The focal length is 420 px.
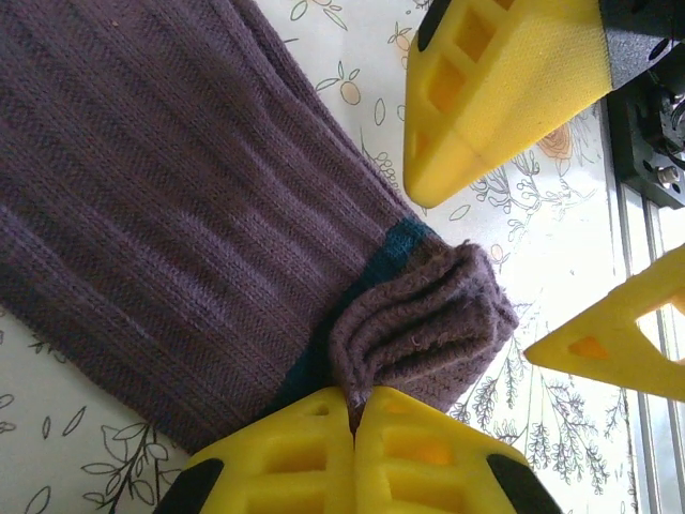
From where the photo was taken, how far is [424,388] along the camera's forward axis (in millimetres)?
96

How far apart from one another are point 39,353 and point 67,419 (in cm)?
1.4

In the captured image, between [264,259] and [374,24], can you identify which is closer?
[264,259]

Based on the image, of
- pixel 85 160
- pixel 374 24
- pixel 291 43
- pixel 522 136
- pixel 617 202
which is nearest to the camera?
pixel 85 160

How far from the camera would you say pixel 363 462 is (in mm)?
63

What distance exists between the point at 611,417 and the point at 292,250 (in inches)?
6.58

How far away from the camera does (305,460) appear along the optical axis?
0.241ft

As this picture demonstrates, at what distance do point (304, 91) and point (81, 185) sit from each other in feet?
0.204

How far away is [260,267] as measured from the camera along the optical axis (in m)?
0.097

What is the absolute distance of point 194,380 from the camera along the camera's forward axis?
0.086 meters

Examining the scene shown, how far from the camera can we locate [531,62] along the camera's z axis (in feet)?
0.294

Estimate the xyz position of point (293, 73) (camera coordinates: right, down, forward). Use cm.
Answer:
(-1.5, -5.1, 11.5)

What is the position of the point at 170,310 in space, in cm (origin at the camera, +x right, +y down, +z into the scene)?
(-3.6, 1.1, 8.5)

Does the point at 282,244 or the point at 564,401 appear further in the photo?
the point at 564,401

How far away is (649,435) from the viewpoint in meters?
0.194

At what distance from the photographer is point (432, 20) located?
0.097 metres

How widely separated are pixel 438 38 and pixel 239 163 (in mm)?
55

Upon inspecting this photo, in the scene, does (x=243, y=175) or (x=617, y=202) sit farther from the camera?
(x=617, y=202)

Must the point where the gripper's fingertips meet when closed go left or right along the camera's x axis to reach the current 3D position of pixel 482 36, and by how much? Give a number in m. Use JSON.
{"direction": "right", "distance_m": 0.029}

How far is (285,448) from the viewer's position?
2.87 inches

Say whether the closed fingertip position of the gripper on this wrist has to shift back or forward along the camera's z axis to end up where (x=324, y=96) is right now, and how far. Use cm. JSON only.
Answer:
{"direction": "forward", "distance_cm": 3.9}

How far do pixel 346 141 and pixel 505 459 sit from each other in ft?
0.296

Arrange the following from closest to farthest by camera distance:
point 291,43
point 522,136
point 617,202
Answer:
1. point 522,136
2. point 291,43
3. point 617,202

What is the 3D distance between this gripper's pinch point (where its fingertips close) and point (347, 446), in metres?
0.027

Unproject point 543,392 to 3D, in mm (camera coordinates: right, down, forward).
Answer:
(76, 52, 159)

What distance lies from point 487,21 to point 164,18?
2.89 inches

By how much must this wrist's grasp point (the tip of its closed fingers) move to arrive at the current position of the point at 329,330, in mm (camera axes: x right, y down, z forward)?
(-6, -17, 9)
